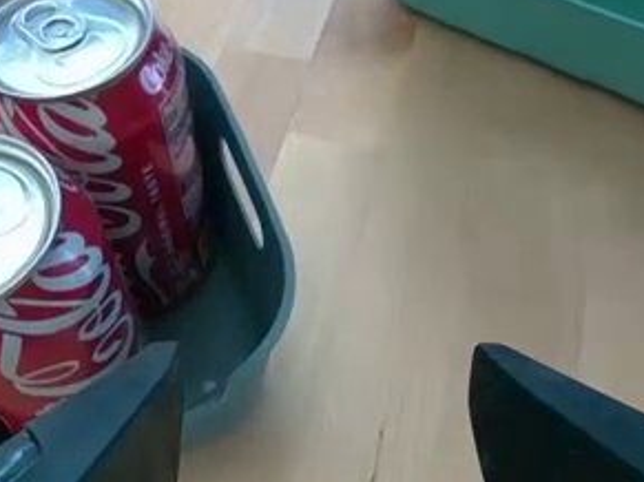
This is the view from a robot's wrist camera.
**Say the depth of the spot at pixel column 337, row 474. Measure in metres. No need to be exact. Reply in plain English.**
Measured from the camera, the spot at pixel column 337, row 474 is 0.26 metres away.

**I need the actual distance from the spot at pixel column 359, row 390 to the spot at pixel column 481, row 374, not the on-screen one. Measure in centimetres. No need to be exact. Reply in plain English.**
The spot at pixel column 481, row 374 lies at a distance from the spot at pixel column 359, row 390 of about 18 centimetres.

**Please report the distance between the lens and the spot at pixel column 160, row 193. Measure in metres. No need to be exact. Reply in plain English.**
Along the camera's viewing axis, the spot at pixel column 160, row 193 is 0.23 metres out.

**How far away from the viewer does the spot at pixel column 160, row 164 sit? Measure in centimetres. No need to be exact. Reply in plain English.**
In camera coordinates, the spot at pixel column 160, row 164 has a depth of 22 centimetres.

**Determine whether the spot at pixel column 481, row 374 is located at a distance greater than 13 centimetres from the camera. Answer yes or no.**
no

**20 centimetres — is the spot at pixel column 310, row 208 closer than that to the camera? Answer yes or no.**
no

